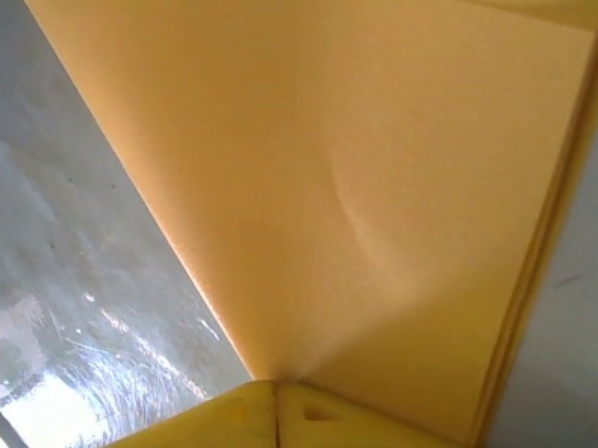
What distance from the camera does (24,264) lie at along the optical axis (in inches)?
6.01

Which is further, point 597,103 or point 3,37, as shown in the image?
point 3,37

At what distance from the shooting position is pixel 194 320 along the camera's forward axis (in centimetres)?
10.5

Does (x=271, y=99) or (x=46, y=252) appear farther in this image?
(x=46, y=252)

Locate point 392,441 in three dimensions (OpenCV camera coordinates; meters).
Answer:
(0.011, 0.026, 0.074)

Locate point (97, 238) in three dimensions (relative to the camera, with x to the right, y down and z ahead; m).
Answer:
(-0.041, 0.003, 0.120)

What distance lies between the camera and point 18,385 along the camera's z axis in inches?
7.58

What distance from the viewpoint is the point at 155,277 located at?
0.11 meters

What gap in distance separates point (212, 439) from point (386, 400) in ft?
0.08

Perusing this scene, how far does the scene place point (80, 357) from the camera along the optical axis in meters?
0.15

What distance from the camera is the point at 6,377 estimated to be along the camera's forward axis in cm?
19.9

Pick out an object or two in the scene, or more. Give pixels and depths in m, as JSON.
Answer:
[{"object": "sheet", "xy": [362, 197], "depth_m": 0.069}]

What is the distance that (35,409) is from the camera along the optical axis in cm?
18.8

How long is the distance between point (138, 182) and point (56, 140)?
0.03m

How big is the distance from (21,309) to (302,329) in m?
0.11

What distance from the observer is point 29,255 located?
14.8 cm

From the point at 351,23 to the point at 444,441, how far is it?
0.164ft

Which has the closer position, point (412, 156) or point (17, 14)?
point (412, 156)
